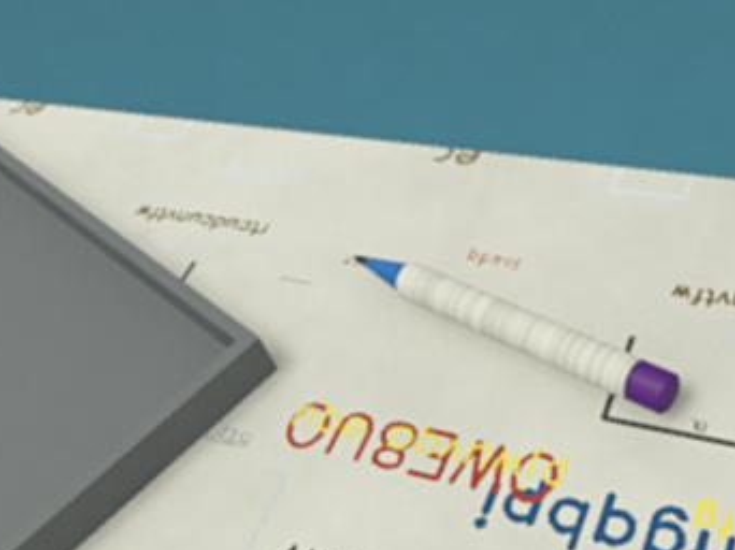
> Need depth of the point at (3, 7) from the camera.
272.9 centimetres.
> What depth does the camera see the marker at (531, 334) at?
35.4 centimetres.
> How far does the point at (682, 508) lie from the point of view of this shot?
30.8 centimetres.
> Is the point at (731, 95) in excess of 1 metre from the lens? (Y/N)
Y.
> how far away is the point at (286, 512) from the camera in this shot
35.0 centimetres.
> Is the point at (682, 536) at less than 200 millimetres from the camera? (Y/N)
N.
